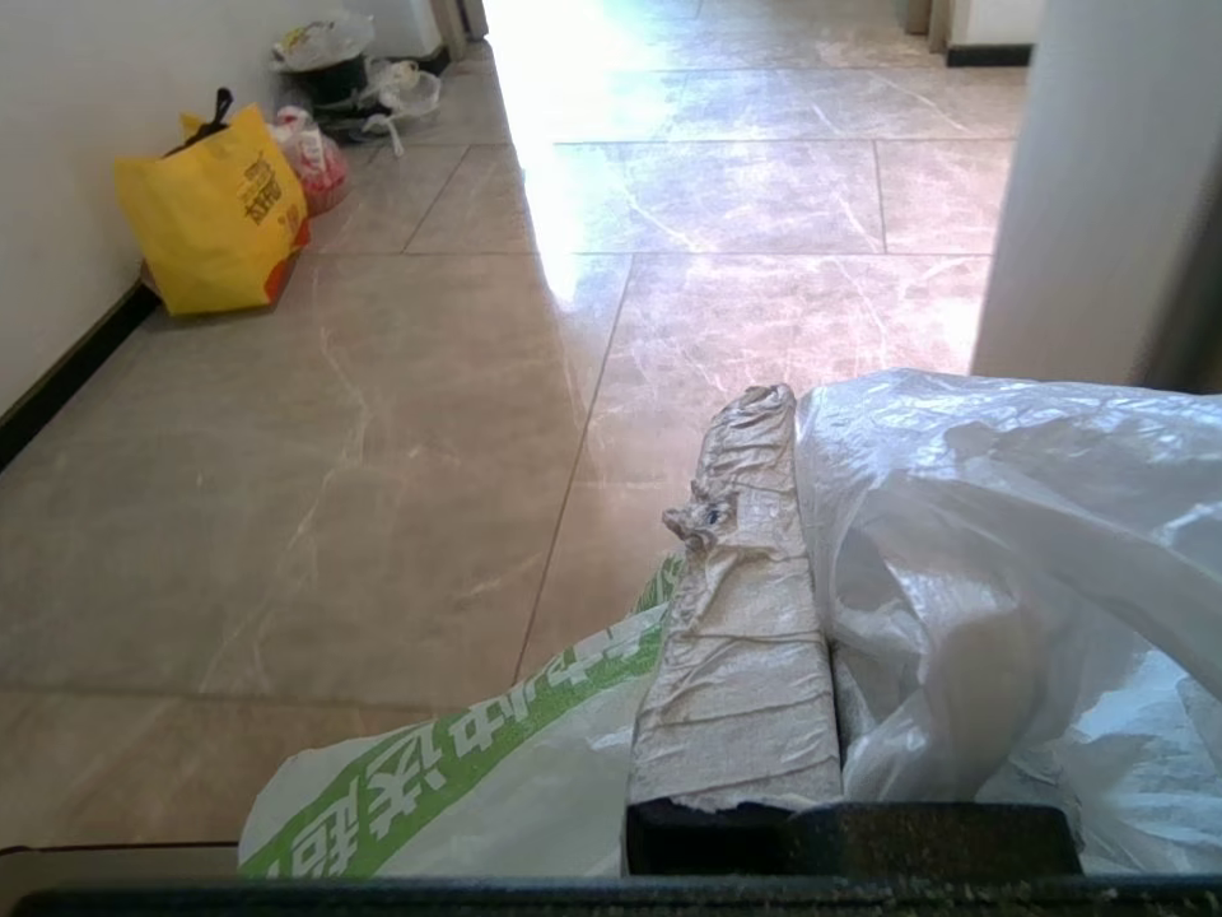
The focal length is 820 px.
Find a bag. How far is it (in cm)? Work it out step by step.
Location: (213, 205)
Edge pixels: (140, 246), (294, 179)
Apparent size = sqrt((294 - 140)^2 + (246 - 179)^2) = 168 px
True size: about 25.6 cm
Distance = focal length * true size / apparent size = 820 * 25.6 / 168 = 125.0 cm
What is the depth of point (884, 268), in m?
1.30
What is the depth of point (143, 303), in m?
1.31
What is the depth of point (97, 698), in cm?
83.2
